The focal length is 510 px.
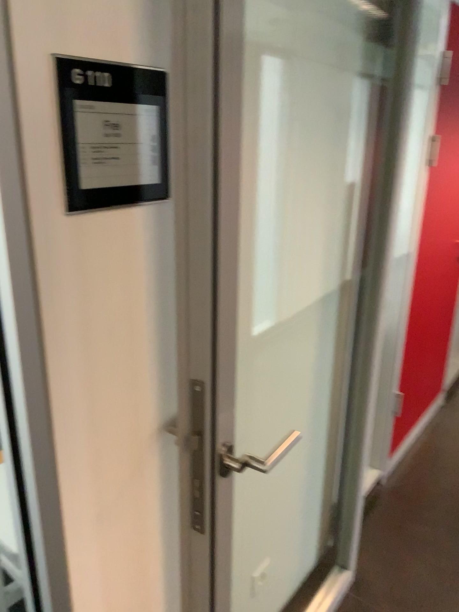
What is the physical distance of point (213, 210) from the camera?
0.77 metres

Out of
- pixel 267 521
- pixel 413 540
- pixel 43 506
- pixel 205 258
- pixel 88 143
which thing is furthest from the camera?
pixel 413 540

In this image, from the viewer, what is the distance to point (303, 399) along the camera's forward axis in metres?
1.52

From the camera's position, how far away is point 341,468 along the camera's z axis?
1816 mm

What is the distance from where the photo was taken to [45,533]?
0.87m

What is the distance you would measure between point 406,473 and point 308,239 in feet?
5.65

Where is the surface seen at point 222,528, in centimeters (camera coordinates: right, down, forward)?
(-1, 44, 98)

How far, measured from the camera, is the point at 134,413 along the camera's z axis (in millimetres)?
962

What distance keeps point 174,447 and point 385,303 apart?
1169mm

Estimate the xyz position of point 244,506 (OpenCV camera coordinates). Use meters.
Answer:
(0.04, 0.56, 1.36)

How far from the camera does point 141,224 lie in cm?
86

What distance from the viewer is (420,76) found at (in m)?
1.36

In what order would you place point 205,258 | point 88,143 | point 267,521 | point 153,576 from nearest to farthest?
point 88,143 < point 205,258 < point 153,576 < point 267,521

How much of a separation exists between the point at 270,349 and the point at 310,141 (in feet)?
1.72

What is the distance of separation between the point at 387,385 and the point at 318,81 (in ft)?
4.77

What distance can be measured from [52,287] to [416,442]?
2.39m

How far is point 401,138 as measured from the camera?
140 cm

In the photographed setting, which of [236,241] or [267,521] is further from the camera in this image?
[267,521]

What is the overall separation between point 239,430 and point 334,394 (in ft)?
1.75

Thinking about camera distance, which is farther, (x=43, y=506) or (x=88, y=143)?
(x=43, y=506)

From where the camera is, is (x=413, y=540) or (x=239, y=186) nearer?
(x=239, y=186)

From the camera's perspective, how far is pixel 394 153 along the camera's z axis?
142 cm

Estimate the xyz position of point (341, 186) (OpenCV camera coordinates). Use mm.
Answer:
(319, -318, 1436)
